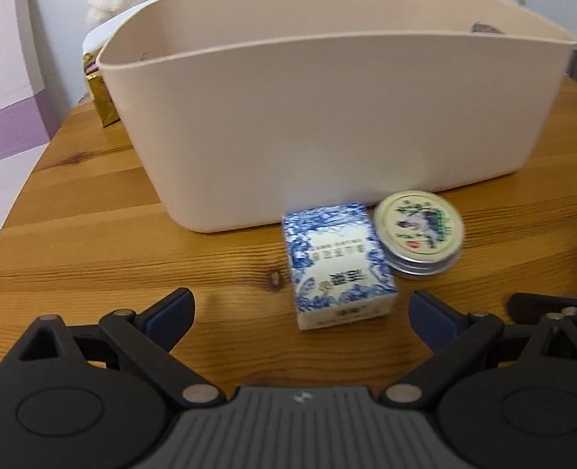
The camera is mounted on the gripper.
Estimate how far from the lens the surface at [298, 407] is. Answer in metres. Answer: 0.059 m
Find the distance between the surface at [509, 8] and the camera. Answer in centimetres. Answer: 19.6 cm
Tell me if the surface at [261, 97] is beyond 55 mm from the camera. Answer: Yes
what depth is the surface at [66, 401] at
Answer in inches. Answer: 2.1 in
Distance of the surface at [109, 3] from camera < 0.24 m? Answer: No
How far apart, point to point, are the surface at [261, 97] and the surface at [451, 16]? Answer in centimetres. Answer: 26.6 cm
